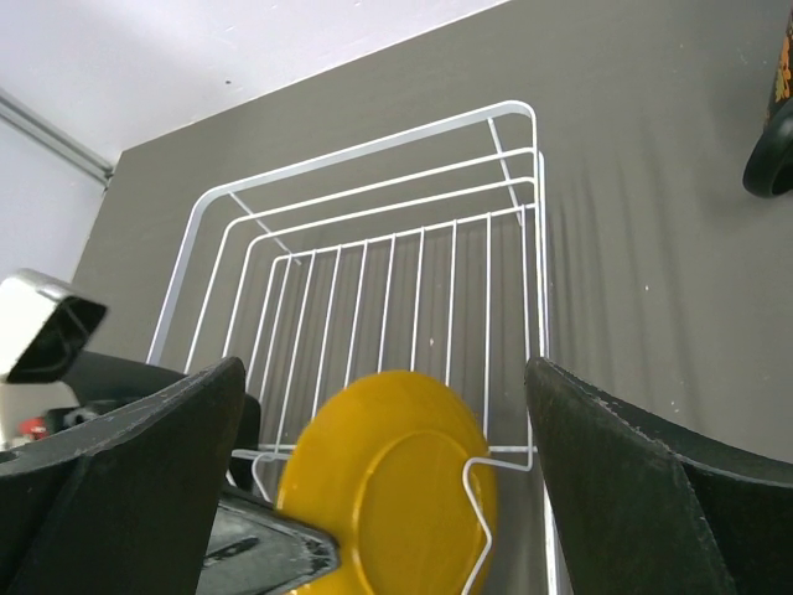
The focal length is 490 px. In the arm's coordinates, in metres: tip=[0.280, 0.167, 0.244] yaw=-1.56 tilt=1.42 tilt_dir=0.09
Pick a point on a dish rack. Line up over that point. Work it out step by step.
Dish rack: at (414, 269)
Going straight down, the gripper lands at: (540, 483)
Offset right in the image ≈ -0.085 m
Offset up in the image ≈ 0.191 m
Image right, in the arm's axes = (cos(yaw), sin(yaw)) = (cos(-1.56), sin(-1.56)) = (0.011, -1.000)
Image up, in the arm's axes = (-sin(yaw), cos(yaw)) = (1.000, 0.011)
Move = offset right * image right + offset up * image up = -0.085 * (0.011, -1.000) + 0.191 * (1.000, 0.011) = (0.190, 0.087) m
New position = tip + move = (0.280, 0.167) + (0.190, 0.087) = (0.470, 0.254) m
Length of the move = sqrt(0.190^2 + 0.087^2) = 0.209 m
Lined up to begin with (within 0.02 m)? 0.209 >= 0.02, so no
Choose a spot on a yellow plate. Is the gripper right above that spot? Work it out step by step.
Yellow plate: at (373, 474)
Going straight down, the gripper lands at: (540, 483)
Offset right in the image ≈ -0.052 m
Offset up in the image ≈ -0.012 m
Image right, in the arm's axes = (cos(yaw), sin(yaw)) = (cos(-1.56), sin(-1.56)) = (0.011, -1.000)
Image up, in the arm's axes = (-sin(yaw), cos(yaw)) = (1.000, 0.011)
Move = offset right * image right + offset up * image up = -0.052 * (0.011, -1.000) + (-0.012) * (1.000, 0.011) = (-0.013, 0.052) m
New position = tip + move = (0.280, 0.167) + (-0.013, 0.052) = (0.267, 0.219) m
Length of the move = sqrt((-0.013)^2 + 0.052^2) = 0.054 m
Lined up (within 0.02 m)? 0.054 >= 0.02, so no
